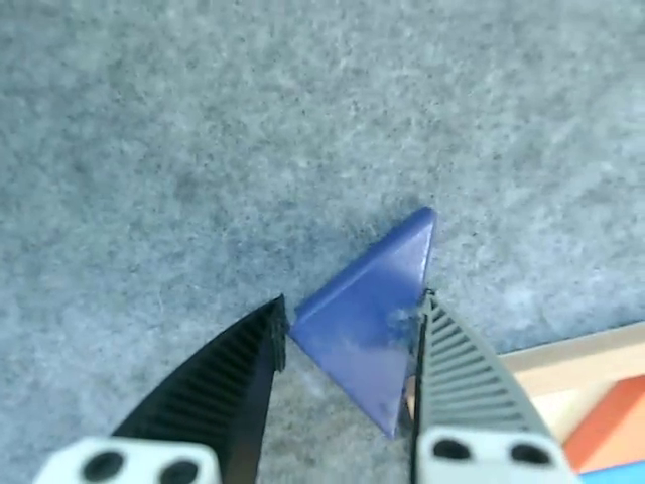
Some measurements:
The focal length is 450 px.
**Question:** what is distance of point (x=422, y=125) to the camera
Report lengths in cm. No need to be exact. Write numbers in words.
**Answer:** Eleven centimetres

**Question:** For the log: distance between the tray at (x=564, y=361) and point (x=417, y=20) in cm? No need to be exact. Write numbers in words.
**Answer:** Nine centimetres

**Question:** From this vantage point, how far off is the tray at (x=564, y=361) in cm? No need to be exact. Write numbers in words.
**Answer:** Twelve centimetres

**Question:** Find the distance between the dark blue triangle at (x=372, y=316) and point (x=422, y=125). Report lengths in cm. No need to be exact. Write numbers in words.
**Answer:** Five centimetres

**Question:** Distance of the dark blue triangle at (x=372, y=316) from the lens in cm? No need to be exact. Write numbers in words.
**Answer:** Twelve centimetres

